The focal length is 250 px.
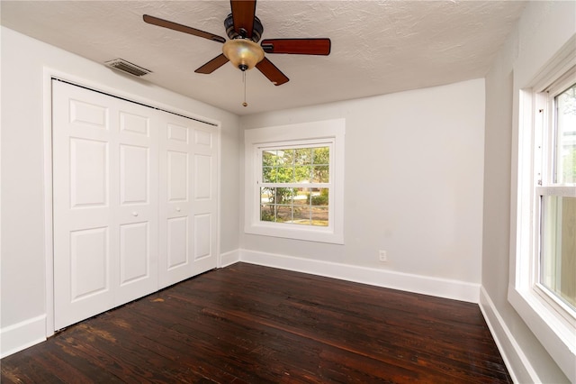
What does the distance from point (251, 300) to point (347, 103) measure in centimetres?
252

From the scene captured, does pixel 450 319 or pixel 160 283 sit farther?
pixel 160 283

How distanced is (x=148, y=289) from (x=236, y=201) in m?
1.64

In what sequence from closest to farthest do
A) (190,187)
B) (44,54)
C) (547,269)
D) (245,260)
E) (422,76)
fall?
(547,269) < (44,54) < (422,76) < (190,187) < (245,260)

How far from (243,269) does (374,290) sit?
172 centimetres

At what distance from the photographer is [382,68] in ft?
7.43

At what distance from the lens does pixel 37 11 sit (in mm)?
1580

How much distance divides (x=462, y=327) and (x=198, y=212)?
2959 millimetres

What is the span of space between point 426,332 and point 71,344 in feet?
8.85

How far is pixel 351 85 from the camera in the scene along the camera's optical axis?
8.71ft

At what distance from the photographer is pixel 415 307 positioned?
243 centimetres

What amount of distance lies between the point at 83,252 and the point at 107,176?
692mm

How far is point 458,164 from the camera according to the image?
260 centimetres

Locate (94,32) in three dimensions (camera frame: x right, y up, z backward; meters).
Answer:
(-1.37, 1.13, -1.80)

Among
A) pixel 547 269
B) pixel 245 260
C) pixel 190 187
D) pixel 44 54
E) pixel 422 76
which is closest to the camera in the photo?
pixel 547 269

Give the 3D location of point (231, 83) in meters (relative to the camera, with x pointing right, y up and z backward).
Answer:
(-0.58, 1.12, -2.62)

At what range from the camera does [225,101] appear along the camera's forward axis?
3201 millimetres

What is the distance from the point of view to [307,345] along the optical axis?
6.08 ft

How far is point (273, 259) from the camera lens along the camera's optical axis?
365 cm

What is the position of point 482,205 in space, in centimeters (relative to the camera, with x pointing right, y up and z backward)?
(191, -13, -249)

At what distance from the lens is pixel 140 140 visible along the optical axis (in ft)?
8.48

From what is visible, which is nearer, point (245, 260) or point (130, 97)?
point (130, 97)

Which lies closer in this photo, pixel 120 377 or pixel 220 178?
pixel 120 377
